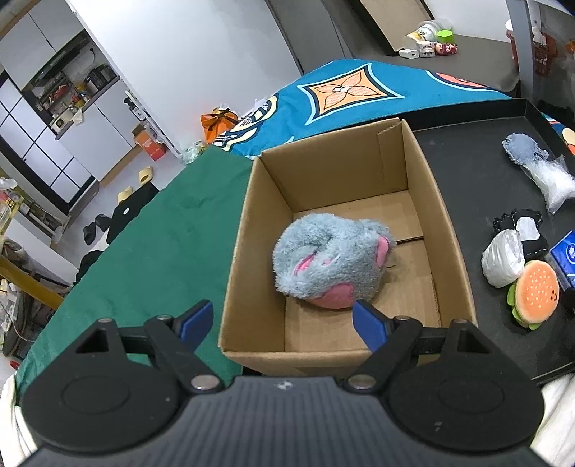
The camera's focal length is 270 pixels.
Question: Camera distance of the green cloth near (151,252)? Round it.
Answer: It's 43 cm away.

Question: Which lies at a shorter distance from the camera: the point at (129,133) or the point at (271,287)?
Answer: It looks like the point at (271,287) is nearer.

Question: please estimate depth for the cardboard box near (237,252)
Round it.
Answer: The cardboard box near (237,252) sits about 20 cm away.

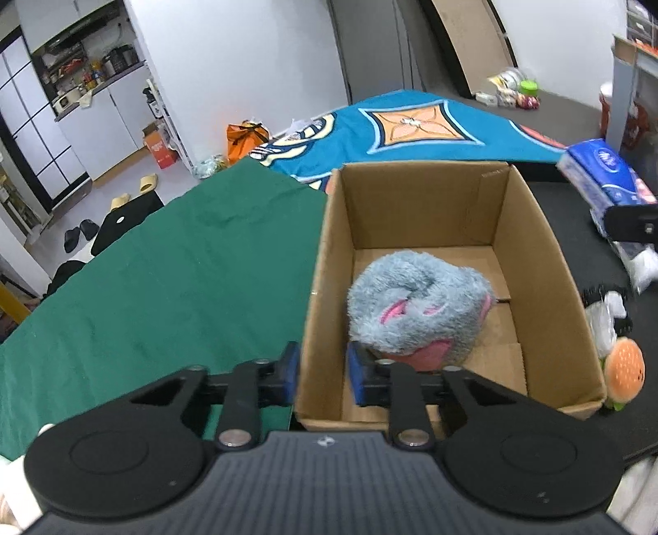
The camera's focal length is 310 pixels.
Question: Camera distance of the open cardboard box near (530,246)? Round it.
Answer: It's 18 cm away.

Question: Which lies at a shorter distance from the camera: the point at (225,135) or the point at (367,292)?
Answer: It looks like the point at (367,292) is nearer.

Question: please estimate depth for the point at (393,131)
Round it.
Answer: The point at (393,131) sits about 47 cm away.

